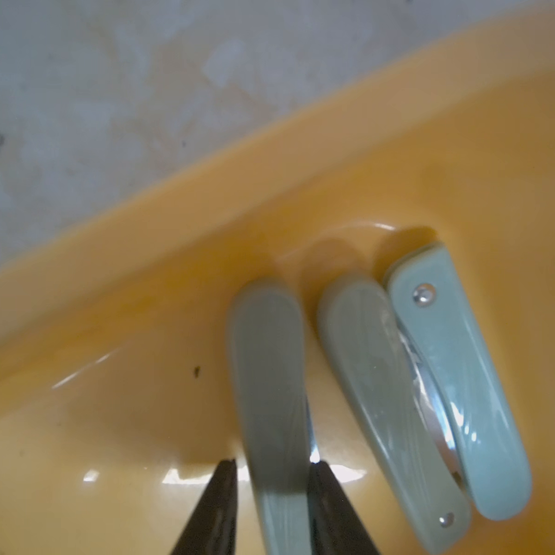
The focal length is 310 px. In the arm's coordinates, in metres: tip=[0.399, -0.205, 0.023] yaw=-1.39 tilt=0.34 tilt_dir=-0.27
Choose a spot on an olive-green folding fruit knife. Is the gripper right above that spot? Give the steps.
Olive-green folding fruit knife: pixel (270, 385)
Going straight down, the gripper lands at: (261, 464)
Error right in the image ≈ 0.001 m
Error up in the image ≈ 0.029 m
Image right, in the arm's axes = (cos(yaw), sin(yaw)) = (cos(-1.39), sin(-1.39)) = (0.180, -0.984)
Image up, in the arm's axes = (-sin(yaw), cos(yaw)) = (0.984, 0.180)
Move = error right × image right + error up × image up = 0.001 × (0.180, -0.984) + 0.029 × (0.984, 0.180) = (0.029, 0.004) m
Target = tip + move = (0.399, -0.205) + (0.029, 0.004) = (0.428, -0.201) m
Distance to move = √(0.029² + 0.004²) = 0.029 m
Lined up (within 0.02 m)? 0.029 ≥ 0.02, so no
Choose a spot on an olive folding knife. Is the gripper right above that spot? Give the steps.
Olive folding knife: pixel (382, 394)
Going straight down, the gripper lands at: (261, 464)
Error right in the image ≈ 0.038 m
Error up in the image ≈ 0.019 m
Image right, in the arm's axes = (cos(yaw), sin(yaw)) = (cos(-1.39), sin(-1.39)) = (0.180, -0.984)
Image up, in the arm's axes = (-sin(yaw), cos(yaw)) = (0.984, 0.180)
Move = error right × image right + error up × image up = 0.038 × (0.180, -0.984) + 0.019 × (0.984, 0.180) = (0.026, -0.034) m
Target = tip + move = (0.399, -0.205) + (0.026, -0.034) = (0.425, -0.239) m
Distance to move = √(0.026² + (-0.034)²) = 0.043 m
Lined up (within 0.02 m)? 0.043 ≥ 0.02, so no
